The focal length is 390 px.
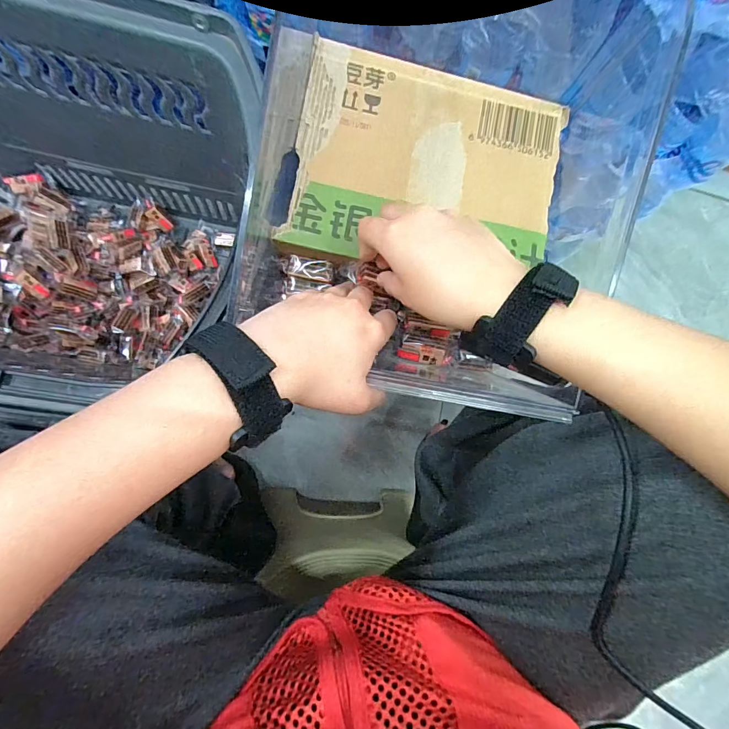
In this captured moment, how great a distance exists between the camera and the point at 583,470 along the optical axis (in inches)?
11.30

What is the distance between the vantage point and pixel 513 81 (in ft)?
1.261

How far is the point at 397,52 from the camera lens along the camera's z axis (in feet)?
1.219

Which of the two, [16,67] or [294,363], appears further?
[16,67]

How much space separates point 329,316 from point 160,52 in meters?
0.341

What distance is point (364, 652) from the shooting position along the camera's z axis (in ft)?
0.925

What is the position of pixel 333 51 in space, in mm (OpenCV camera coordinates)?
(-25, -258, 322)

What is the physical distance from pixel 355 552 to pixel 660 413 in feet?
1.259

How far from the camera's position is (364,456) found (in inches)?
27.81

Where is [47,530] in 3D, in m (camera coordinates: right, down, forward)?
(-0.120, 0.063, 0.149)

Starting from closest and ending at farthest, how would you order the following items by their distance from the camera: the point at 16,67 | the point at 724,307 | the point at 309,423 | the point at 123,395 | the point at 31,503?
the point at 31,503
the point at 123,395
the point at 16,67
the point at 309,423
the point at 724,307

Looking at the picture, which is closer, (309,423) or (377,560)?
(377,560)

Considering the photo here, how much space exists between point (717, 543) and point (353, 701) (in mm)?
236

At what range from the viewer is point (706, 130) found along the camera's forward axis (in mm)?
376

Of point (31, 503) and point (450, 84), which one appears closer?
point (31, 503)

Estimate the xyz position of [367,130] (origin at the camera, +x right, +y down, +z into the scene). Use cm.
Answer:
(0.3, -19.6, 32.6)

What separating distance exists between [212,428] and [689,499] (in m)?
0.265

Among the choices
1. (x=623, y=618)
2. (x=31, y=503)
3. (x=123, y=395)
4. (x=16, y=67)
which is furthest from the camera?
(x=16, y=67)

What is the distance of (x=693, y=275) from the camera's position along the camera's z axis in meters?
0.828

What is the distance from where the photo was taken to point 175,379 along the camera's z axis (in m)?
0.181

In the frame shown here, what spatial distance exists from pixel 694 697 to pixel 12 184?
1483mm

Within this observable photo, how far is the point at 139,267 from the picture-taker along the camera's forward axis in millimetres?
566

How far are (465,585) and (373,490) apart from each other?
0.405m
